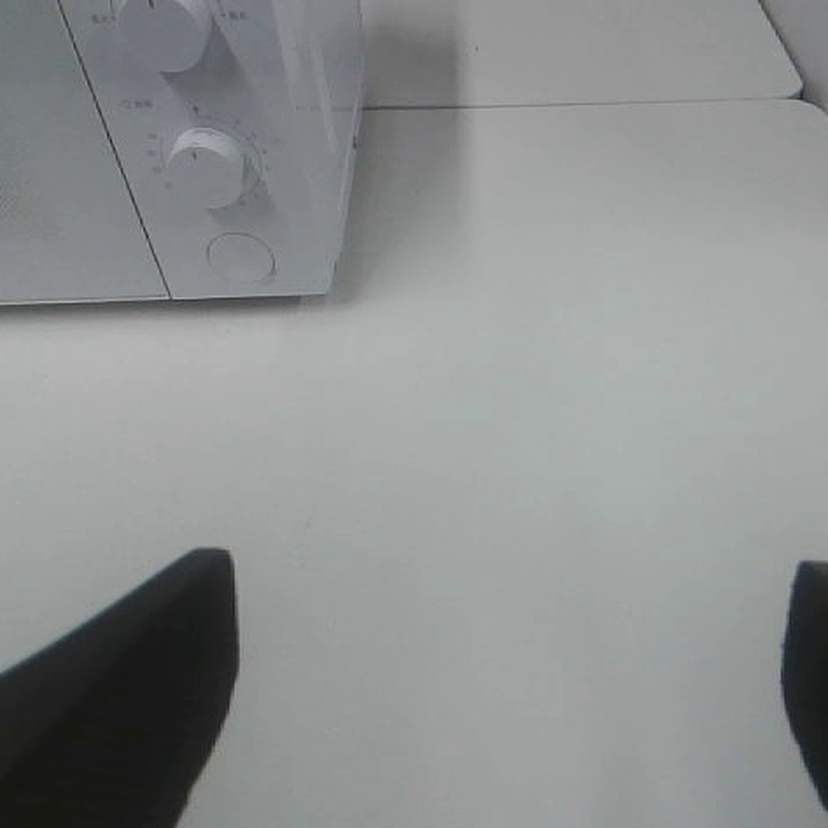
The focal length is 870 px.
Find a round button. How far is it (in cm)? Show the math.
Position in the image: (242, 258)
Endpoints: (209, 258), (273, 258)
Size in the image = 273 - 209 = 64 px
Real size ≈ 3.5 cm
Distance = focal length · real size / size in the image = 870 · 3.5 / 64 = 47.6 cm
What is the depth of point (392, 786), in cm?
33.3
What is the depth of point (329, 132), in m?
0.52
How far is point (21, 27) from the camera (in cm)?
39.2
